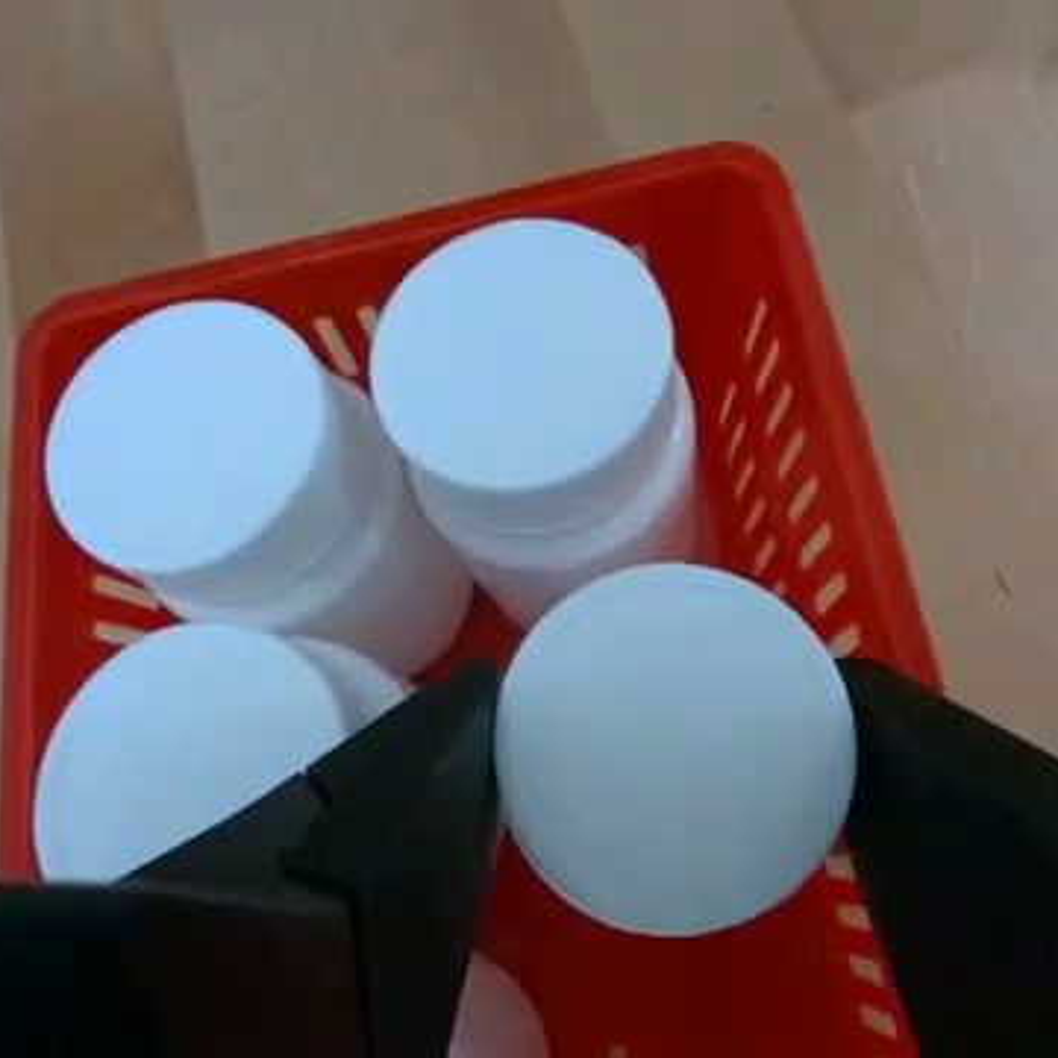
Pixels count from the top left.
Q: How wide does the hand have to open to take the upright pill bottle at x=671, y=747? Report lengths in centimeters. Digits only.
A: 3.3
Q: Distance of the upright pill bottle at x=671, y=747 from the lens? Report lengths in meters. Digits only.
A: 0.089
